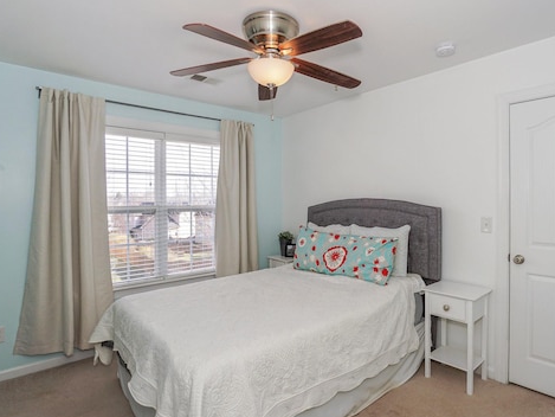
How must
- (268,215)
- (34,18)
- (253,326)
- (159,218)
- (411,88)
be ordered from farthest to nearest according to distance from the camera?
1. (268,215)
2. (159,218)
3. (411,88)
4. (34,18)
5. (253,326)

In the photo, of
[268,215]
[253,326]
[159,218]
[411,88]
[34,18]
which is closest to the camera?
[253,326]

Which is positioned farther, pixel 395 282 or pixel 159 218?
pixel 159 218

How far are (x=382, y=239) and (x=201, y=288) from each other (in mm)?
1442

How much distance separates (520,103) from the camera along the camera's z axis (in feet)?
7.46

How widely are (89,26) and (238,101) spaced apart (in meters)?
1.65

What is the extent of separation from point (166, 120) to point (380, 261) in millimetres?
2563

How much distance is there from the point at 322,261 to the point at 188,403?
1.68m

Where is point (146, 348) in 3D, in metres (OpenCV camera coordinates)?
(-0.67, 0.73, 1.82)

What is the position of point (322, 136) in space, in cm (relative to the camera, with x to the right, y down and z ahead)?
(53, -82, 384)

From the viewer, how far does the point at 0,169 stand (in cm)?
286

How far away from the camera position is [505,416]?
1955 mm

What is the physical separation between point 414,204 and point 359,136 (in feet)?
3.26

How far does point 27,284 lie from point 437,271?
3.31m

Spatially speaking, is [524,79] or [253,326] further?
[524,79]

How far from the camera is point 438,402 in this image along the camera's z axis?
7.07ft

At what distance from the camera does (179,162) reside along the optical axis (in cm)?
373

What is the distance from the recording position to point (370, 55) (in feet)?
8.04

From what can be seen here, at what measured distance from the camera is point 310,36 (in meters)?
1.70

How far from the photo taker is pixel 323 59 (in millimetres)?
2524

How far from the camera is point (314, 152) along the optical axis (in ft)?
13.0

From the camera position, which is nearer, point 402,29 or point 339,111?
point 402,29

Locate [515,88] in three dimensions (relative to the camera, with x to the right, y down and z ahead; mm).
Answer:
(1712, -864, 2277)
